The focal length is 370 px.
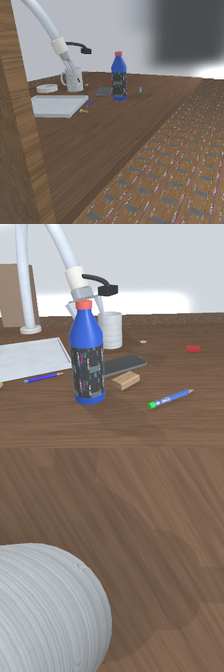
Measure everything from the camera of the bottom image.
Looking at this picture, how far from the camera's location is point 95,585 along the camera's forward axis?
18.2 centimetres

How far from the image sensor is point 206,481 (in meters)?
0.17

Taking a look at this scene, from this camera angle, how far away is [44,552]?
0.559 ft

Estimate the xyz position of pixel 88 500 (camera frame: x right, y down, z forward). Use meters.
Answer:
(-0.012, -0.030, 0.189)

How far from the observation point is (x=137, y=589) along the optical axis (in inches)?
7.36

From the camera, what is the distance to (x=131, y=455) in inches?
7.16

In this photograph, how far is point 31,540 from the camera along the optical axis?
0.20 metres

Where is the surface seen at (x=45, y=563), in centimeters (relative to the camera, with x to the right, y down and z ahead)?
(-2.7, 0.1, 15.6)

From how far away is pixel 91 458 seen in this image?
0.611 ft

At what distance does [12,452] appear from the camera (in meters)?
0.20

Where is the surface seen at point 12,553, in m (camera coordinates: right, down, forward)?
(-0.038, -0.003, 0.149)

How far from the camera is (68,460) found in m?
0.19
